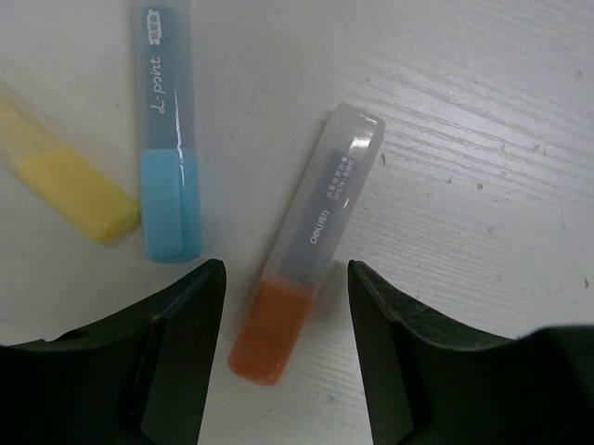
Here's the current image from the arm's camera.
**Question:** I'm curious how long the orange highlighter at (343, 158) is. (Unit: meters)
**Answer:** 0.121

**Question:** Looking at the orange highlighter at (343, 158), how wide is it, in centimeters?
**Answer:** 2.5

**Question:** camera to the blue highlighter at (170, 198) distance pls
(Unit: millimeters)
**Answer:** 141

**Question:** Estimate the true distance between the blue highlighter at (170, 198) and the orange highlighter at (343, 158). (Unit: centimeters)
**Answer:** 7.2

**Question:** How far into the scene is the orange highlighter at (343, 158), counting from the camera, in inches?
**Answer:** 6.0

